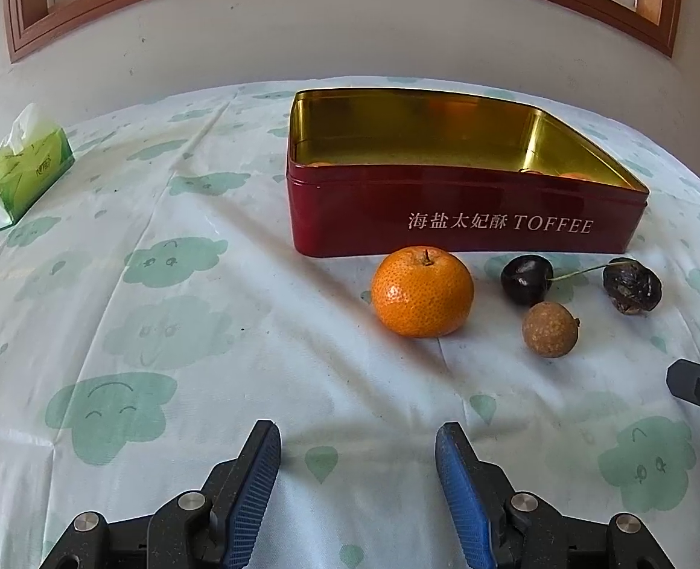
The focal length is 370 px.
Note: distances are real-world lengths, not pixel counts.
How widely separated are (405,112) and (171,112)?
354 millimetres

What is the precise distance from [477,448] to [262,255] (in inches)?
5.60

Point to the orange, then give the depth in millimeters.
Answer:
[422,300], 137 millimeters

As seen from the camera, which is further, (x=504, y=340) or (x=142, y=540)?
(x=504, y=340)

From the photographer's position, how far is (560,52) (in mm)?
585

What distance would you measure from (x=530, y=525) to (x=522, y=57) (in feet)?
2.698

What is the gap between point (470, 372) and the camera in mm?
142

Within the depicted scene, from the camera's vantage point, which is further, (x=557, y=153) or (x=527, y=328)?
(x=557, y=153)

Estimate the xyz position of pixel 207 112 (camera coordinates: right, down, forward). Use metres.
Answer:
(-0.185, -0.231, 0.427)

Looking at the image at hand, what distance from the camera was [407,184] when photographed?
173mm

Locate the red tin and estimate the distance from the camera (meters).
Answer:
(466,208), 0.184 meters

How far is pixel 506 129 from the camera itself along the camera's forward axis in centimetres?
32.6

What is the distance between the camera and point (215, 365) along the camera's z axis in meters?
0.144

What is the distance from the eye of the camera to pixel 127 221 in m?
0.233

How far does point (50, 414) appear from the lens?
0.396ft

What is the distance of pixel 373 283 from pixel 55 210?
0.315 m

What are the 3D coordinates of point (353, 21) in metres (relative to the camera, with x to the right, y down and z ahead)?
(0.004, -0.497, 0.570)

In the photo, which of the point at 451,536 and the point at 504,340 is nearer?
the point at 451,536

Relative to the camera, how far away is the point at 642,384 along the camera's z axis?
13.5 cm
